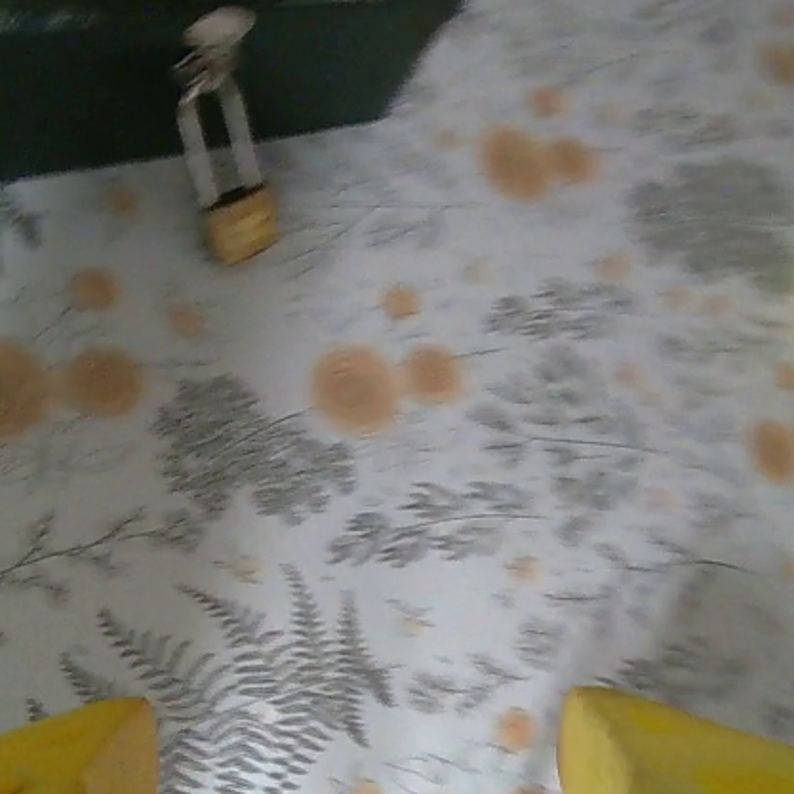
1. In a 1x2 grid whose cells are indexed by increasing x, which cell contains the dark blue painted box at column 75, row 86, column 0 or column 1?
column 0
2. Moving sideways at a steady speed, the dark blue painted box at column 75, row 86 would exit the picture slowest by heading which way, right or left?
right
